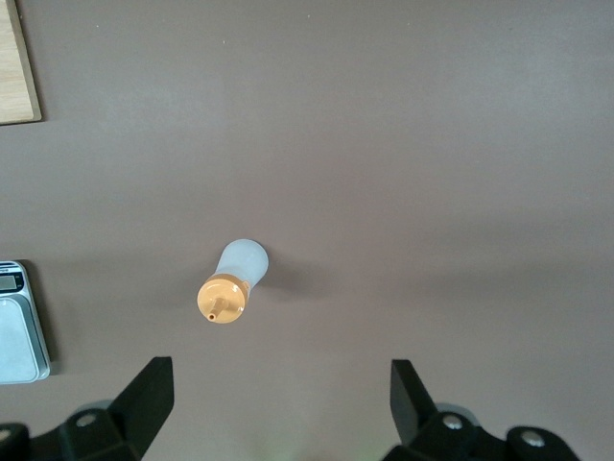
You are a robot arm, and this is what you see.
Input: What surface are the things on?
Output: A plain grey-beige surface
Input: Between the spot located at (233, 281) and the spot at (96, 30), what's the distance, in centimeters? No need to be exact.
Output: around 40 centimetres
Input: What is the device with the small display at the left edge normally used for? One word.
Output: Weighing
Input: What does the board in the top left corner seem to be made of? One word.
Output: Wood
